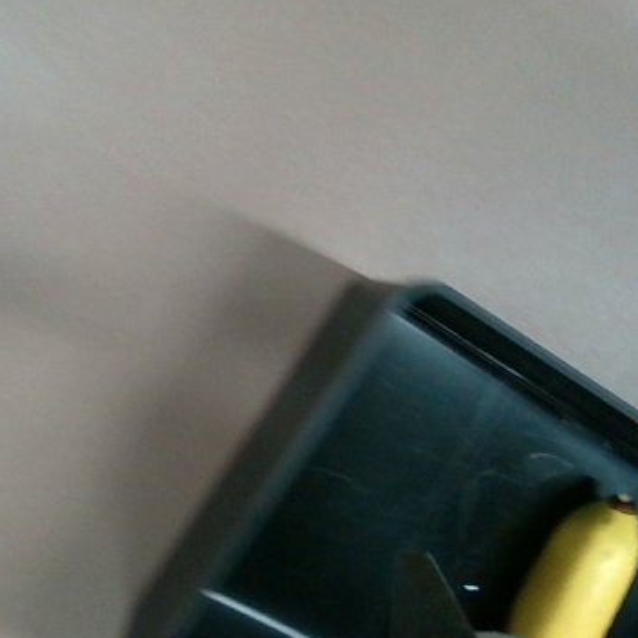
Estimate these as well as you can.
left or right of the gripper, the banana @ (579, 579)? Right
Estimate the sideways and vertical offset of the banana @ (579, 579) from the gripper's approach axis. Right by 180mm, then down by 77mm
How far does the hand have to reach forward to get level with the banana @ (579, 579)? About 168mm
